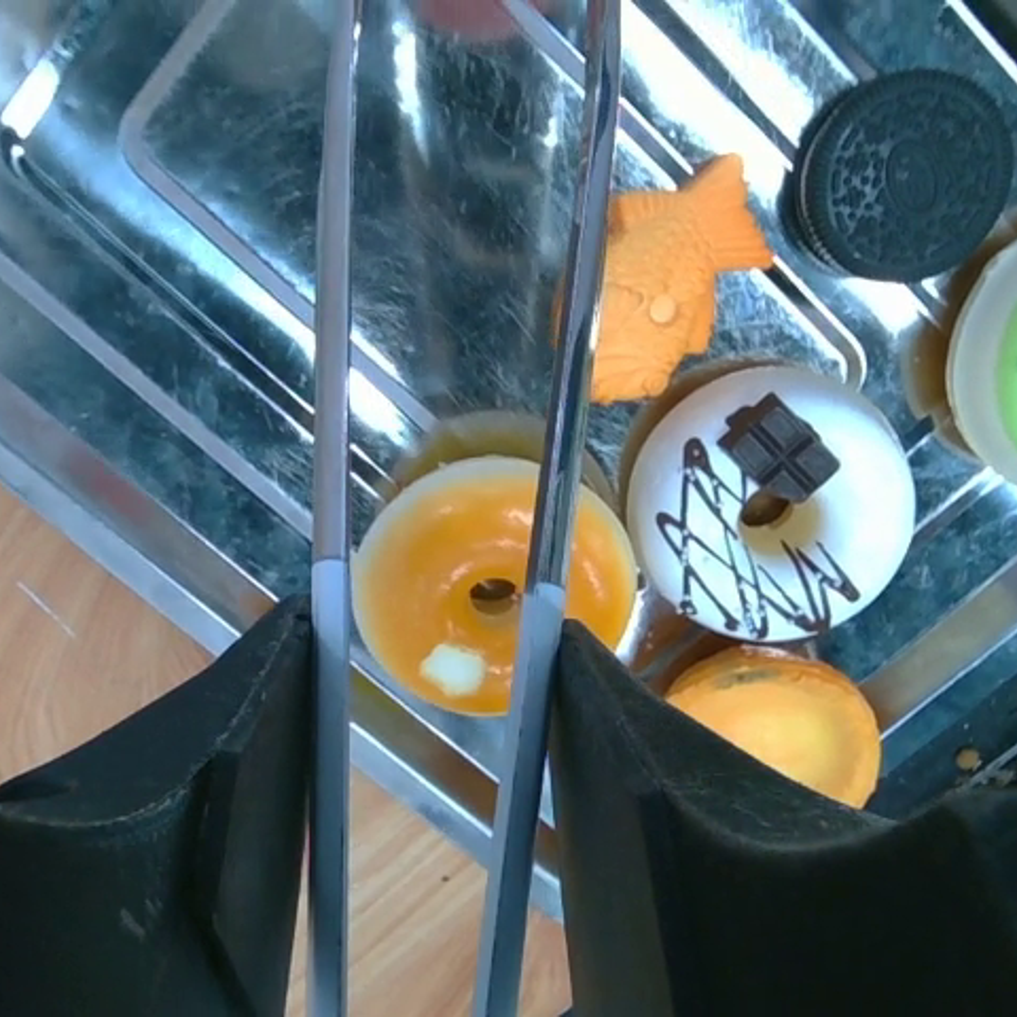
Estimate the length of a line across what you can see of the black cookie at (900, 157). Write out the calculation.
Actual size ≈ 4.5 cm
Edge pixels: (882, 279), (914, 68)
Size in the image = √((914 − 882)² + (279 − 68)²) = 213 px
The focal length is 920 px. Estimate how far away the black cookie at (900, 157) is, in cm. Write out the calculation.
Depth = focal length × actual size / size in the image = 920 × 4.5 / 213 = 19.4 cm
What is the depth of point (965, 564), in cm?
24.6
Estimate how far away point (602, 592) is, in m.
0.221
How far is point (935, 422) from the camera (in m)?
0.234
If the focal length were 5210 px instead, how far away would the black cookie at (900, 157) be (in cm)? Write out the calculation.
Depth = focal length × actual size / size in the image = 5210 × 4.5 / 213 = 110.1 cm
